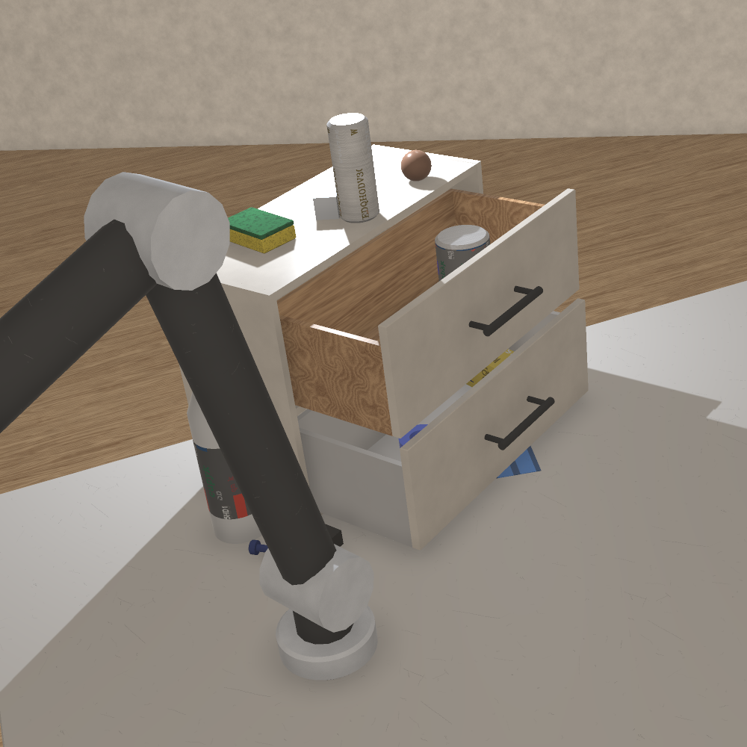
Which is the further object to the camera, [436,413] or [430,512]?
[436,413]

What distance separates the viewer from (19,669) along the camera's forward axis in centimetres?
146.4

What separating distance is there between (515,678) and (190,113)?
4173 millimetres

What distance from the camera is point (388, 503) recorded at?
5.069 feet

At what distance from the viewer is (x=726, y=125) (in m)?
4.632

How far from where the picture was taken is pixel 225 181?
4.845 metres

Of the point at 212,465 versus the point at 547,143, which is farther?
the point at 547,143

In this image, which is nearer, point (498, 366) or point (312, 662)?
point (312, 662)

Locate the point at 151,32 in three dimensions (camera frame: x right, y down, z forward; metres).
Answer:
(-0.900, -1.381, 5.030)

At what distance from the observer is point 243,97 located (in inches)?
199.78

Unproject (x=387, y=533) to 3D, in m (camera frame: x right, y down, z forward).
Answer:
(0.018, 0.203, 1.575)

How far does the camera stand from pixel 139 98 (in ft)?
17.053

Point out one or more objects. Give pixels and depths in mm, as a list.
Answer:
- sponge (260, 230): 1577 mm
- ball (416, 165): 1700 mm

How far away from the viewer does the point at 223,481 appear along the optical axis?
157.3cm

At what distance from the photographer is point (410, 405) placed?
147.0 cm

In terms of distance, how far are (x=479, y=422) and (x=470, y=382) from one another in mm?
276

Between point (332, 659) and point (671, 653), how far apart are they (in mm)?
371

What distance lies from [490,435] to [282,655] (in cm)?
40.5
